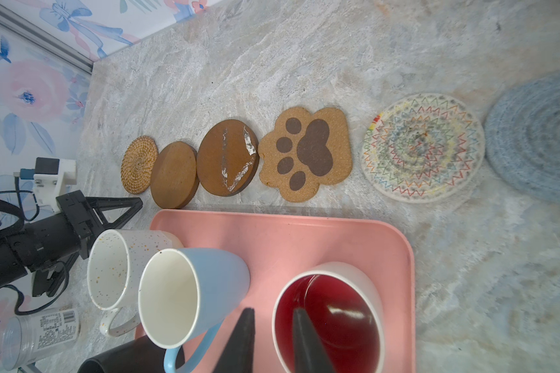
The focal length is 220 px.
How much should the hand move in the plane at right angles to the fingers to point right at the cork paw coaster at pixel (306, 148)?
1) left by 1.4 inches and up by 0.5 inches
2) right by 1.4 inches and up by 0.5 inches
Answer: 2
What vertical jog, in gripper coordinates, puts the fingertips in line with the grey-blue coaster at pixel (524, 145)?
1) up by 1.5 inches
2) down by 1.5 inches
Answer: 1
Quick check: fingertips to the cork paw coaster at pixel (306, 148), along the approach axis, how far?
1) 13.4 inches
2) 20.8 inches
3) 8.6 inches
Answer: 3
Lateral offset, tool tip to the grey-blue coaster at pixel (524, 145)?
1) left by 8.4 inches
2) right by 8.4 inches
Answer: 2
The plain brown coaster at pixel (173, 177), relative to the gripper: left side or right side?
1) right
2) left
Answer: 2
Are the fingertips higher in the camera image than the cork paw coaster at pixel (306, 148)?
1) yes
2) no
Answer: 2
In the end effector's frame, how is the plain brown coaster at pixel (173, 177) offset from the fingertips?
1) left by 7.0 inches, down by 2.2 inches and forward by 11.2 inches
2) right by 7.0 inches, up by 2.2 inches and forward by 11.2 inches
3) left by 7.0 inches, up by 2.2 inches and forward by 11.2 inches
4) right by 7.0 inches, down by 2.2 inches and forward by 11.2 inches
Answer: 1
